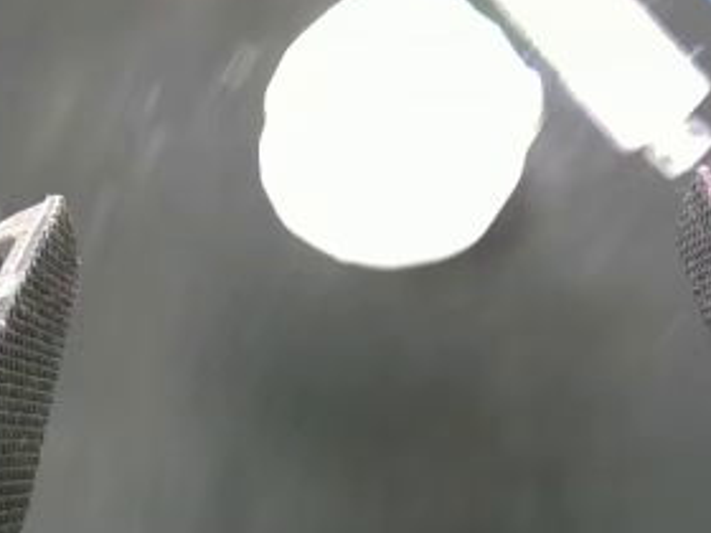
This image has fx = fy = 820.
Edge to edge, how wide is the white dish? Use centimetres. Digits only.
11.0
